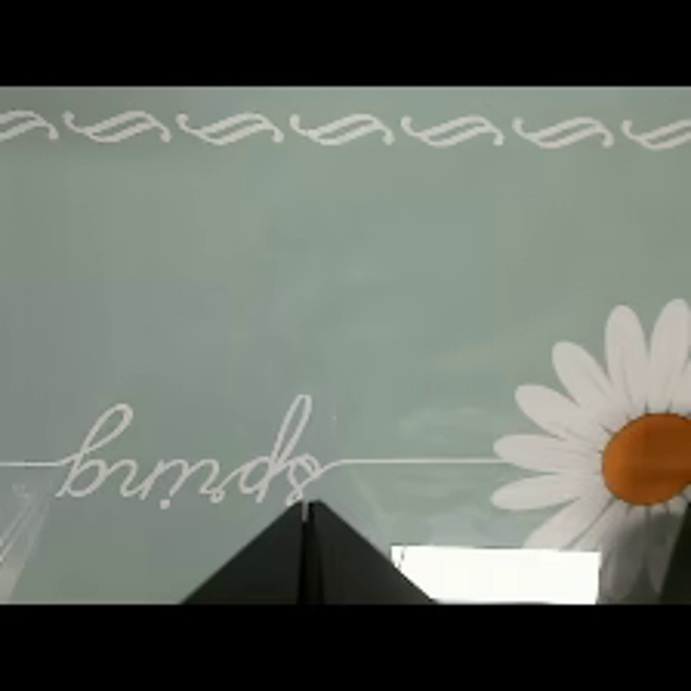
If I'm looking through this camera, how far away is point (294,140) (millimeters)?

238mm

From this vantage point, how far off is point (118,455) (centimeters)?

27.5cm

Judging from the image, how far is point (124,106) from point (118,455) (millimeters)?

127mm

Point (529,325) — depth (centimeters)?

26.3cm

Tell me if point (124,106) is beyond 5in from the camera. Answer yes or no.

yes

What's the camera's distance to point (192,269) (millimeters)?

251mm

